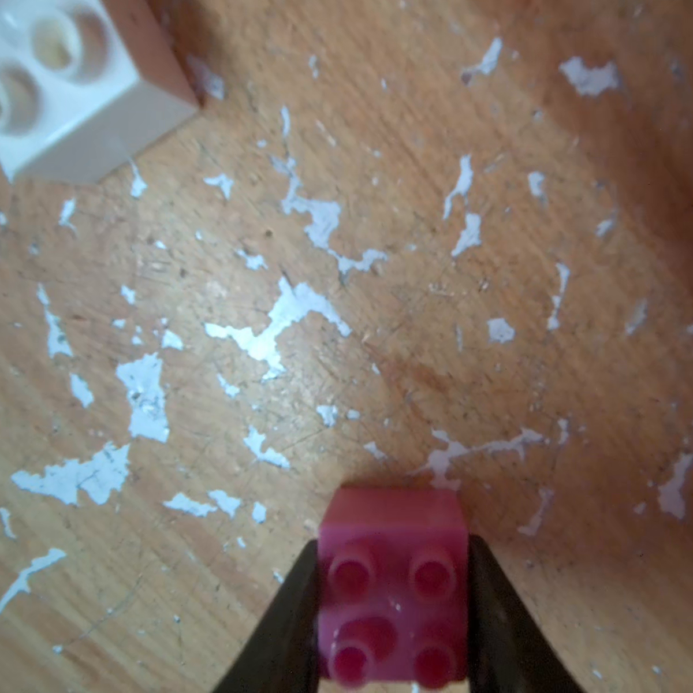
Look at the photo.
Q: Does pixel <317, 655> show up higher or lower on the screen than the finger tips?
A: Pixel <317, 655> is lower in the frame.
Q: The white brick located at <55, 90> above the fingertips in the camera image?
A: Yes.
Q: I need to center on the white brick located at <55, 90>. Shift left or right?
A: For the white brick located at <55, 90>, it's left.
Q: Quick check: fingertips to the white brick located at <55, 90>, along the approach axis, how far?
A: 2.2 cm or so.
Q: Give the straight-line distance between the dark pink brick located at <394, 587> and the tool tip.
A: Around 1.0 cm to the dark pink brick located at <394, 587>.
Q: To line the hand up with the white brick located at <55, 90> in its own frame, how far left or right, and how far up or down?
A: Aligning the claw with the white brick located at <55, 90> in the gripper's own frame takes 6.5 cm left and 9.4 cm up.
